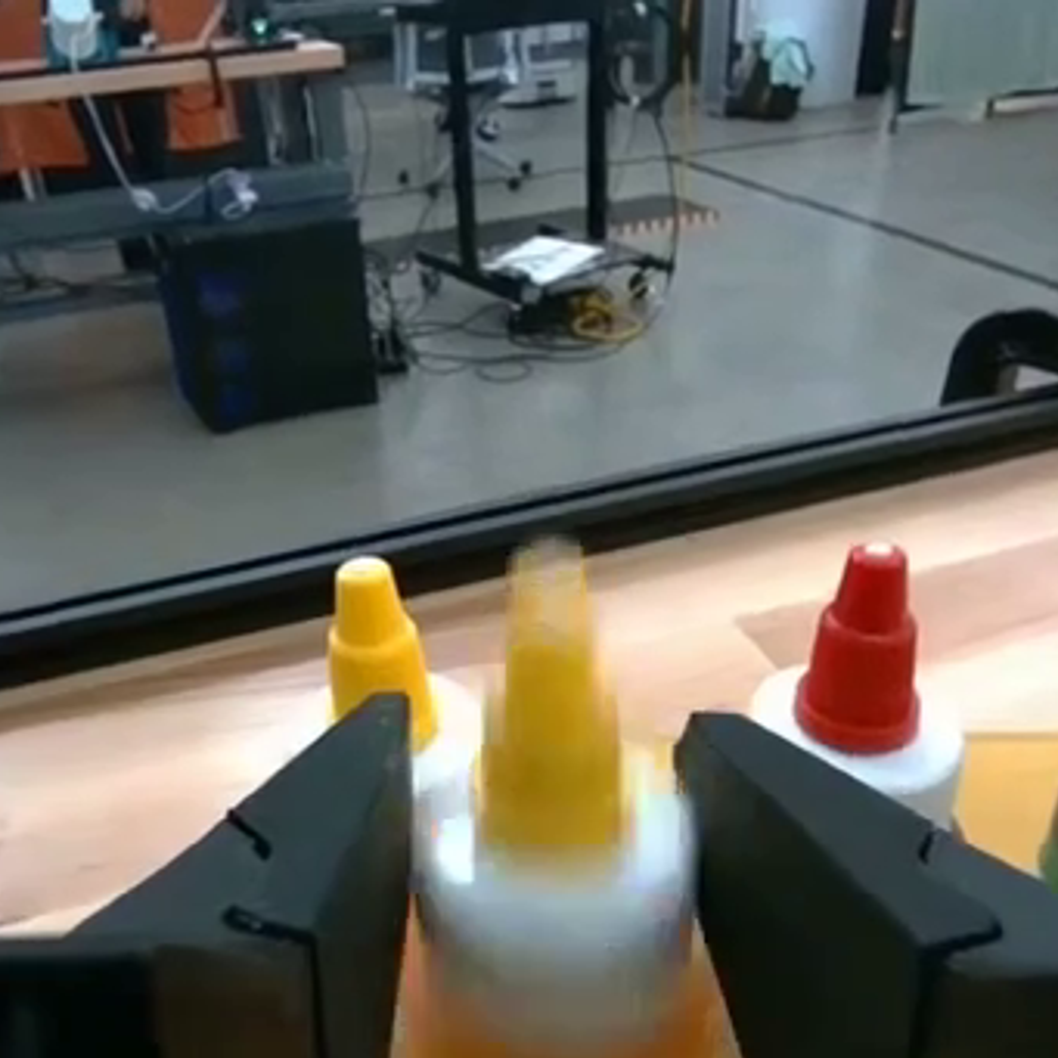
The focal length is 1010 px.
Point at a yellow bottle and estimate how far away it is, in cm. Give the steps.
Position in the image: (556, 991)
Endpoints: (435, 831), (690, 831)
Apparent size = 690 - 435 = 255 px
Actual size: about 2.3 cm
Depth = focal length * actual size / apparent size = 1010 * 2.3 / 255 = 9.1 cm
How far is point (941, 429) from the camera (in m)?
0.381
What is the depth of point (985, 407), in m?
0.393
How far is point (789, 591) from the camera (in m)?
0.328
